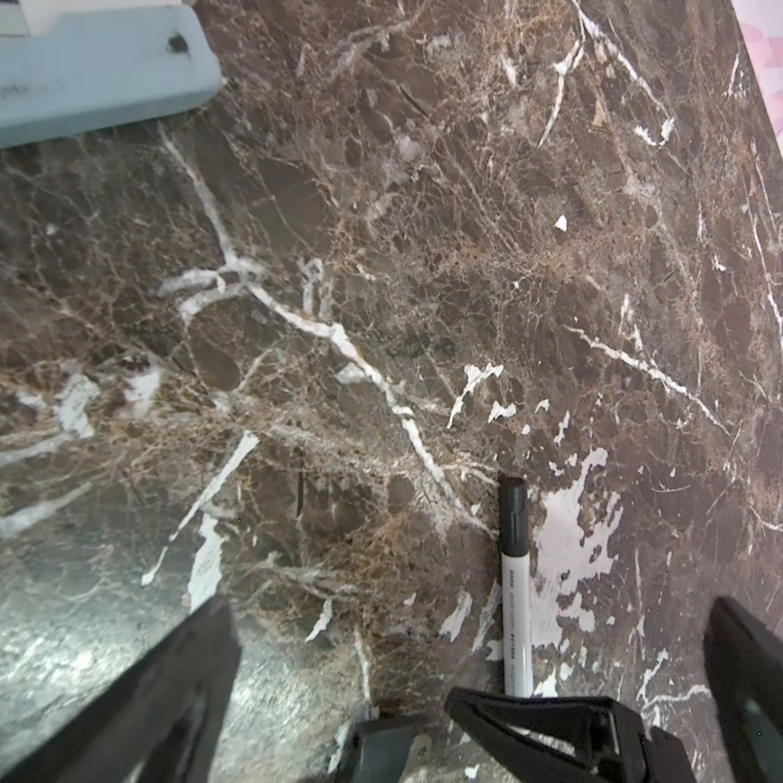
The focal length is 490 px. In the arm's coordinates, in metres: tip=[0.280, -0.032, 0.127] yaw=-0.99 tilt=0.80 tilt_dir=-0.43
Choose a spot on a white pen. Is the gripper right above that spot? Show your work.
White pen: at (514, 591)
Going straight down, the gripper lands at: (247, 471)
Error right in the image ≈ 0.132 m
Error up in the image ≈ -0.088 m
Image right, in the arm's axes = (cos(yaw), sin(yaw)) = (cos(-0.99), sin(-0.99)) = (0.549, -0.836)
Image up, in the arm's axes = (-sin(yaw), cos(yaw)) = (0.836, 0.549)
Move = error right × image right + error up × image up = 0.132 × (0.549, -0.836) + (-0.088) × (0.836, 0.549) = (-0.001, -0.159) m
Target = tip + move = (0.280, -0.032) + (-0.001, -0.159) = (0.279, -0.191) m
Distance to move = √((-0.001)² + (-0.159)²) = 0.159 m
Lined up (within 0.02 m)? 0.159 ≥ 0.02, so no
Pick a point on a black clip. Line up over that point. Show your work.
Black clip: at (540, 719)
Going straight down, the gripper lands at: (247, 471)
Error right in the image ≈ 0.104 m
Error up in the image ≈ -0.115 m
Image right, in the arm's axes = (cos(yaw), sin(yaw)) = (cos(-0.99), sin(-0.99)) = (0.549, -0.836)
Image up, in the arm's axes = (-sin(yaw), cos(yaw)) = (0.836, 0.549)
Move = error right × image right + error up × image up = 0.104 × (0.549, -0.836) + (-0.115) × (0.836, 0.549) = (-0.039, -0.150) m
Target = tip + move = (0.280, -0.032) + (-0.039, -0.150) = (0.241, -0.182) m
Distance to move = √((-0.039)² + (-0.150)²) = 0.155 m
Lined up before moving (within 0.02 m)? 0.155 ≥ 0.02, so no
